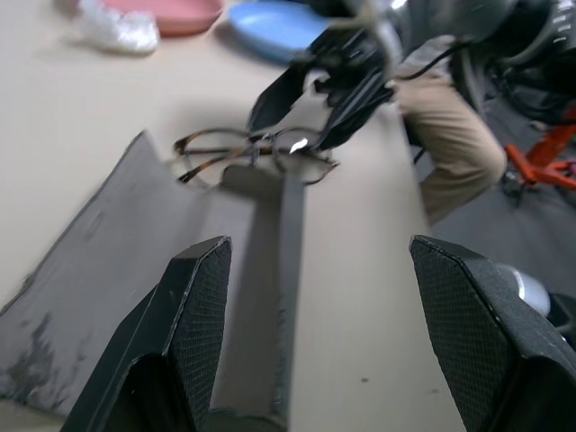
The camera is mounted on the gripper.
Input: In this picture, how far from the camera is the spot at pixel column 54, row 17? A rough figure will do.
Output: Approximately 41 centimetres
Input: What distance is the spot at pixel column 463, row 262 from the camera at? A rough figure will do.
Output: Approximately 8 centimetres
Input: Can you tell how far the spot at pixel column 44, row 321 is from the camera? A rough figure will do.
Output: Approximately 16 centimetres
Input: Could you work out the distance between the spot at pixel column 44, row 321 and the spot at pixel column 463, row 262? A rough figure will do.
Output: Approximately 18 centimetres
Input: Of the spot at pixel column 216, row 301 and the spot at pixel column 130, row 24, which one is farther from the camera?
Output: The spot at pixel column 130, row 24
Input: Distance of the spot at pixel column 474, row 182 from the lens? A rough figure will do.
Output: Approximately 106 centimetres
